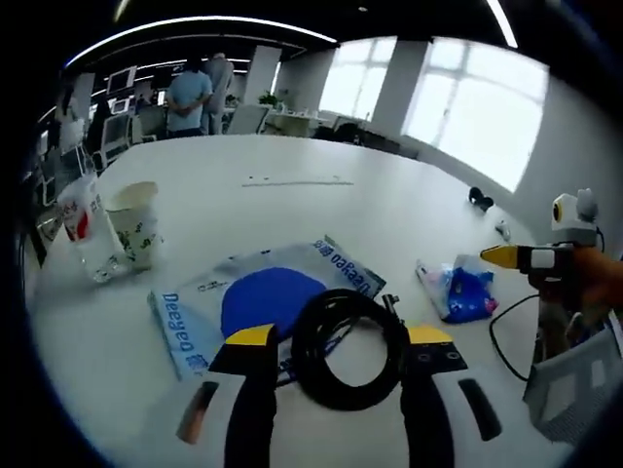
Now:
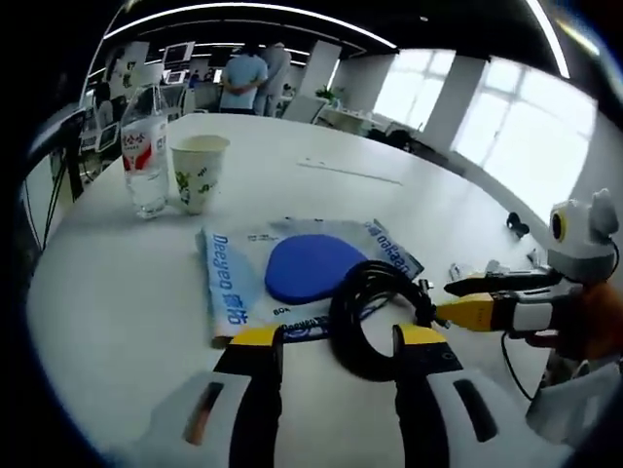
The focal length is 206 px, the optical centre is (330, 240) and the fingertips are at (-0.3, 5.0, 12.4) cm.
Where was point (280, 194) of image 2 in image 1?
[226, 227]
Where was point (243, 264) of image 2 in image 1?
[198, 319]
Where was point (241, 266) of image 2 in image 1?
[197, 322]
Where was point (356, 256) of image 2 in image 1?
[311, 285]
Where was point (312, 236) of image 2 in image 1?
[262, 272]
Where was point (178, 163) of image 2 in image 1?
[115, 222]
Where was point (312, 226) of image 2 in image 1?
[260, 260]
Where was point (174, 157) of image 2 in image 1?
[111, 217]
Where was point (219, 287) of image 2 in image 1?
[180, 350]
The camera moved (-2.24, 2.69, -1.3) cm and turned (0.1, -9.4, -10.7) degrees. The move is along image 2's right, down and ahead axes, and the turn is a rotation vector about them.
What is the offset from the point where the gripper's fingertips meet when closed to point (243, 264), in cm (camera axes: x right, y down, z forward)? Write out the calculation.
Same point in image 1: (198, 319)
Lens distortion: too large to triangulate
Depth by eye ≈ 16.9 cm
Right of the camera ≈ -7.6 cm
Down from the camera ≈ 2.2 cm
Offset = (right, down, depth) - fingertips = (-7.6, 2.2, 16.9) - (-0.3, 5.0, 12.4) = (-7.3, -2.8, 4.5) cm
Between the fingers? no
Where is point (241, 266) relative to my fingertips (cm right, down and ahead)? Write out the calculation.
Same point in image 1: (197, 322)
Lens distortion: too large to triangulate
Depth by eye ≈ 16.7 cm
Right of the camera ≈ -7.8 cm
Down from the camera ≈ 2.3 cm
Offset = (right, down, depth) - fingertips = (-7.8, 2.3, 16.7) - (-0.3, 5.0, 12.4) = (-7.5, -2.7, 4.3) cm
Between the fingers? no
